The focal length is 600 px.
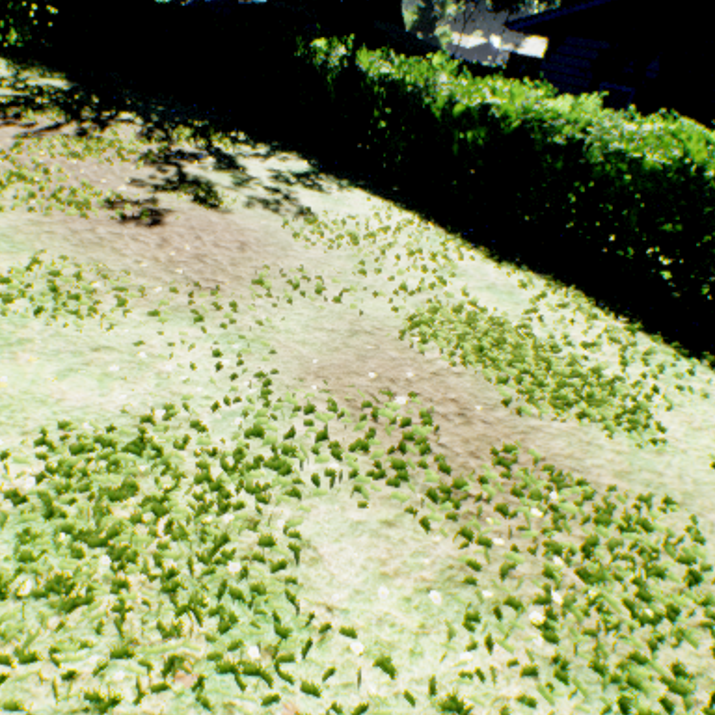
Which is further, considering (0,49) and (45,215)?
(0,49)

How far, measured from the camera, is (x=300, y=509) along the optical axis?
3.78m

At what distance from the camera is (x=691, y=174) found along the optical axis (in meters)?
8.78

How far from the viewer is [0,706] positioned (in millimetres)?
2453

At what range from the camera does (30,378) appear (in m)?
4.57

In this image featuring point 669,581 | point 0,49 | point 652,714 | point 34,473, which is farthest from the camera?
point 0,49

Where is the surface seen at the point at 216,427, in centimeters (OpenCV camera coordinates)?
(-108, 53, 443)

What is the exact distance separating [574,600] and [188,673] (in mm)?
2256

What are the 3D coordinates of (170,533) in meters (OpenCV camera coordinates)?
(-1.12, 1.04, 3.43)

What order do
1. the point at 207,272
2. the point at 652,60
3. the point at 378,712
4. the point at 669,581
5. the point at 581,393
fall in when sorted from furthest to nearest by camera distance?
1. the point at 652,60
2. the point at 207,272
3. the point at 581,393
4. the point at 669,581
5. the point at 378,712

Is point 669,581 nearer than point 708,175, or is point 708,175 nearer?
point 669,581

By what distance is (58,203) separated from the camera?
782 centimetres

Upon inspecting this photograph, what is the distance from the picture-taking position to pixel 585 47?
17.2 m

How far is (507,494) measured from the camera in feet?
14.6

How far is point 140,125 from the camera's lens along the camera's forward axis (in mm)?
12962

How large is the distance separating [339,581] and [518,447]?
86.9 inches

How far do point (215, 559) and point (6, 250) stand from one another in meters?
4.98

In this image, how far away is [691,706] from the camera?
3.25 m

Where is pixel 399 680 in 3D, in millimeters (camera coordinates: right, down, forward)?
(197, 1603, 2978)

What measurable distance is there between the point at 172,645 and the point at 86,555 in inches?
31.0

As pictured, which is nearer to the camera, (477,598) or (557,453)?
(477,598)

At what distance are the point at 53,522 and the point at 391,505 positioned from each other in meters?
2.13

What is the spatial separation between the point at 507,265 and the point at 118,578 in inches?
305
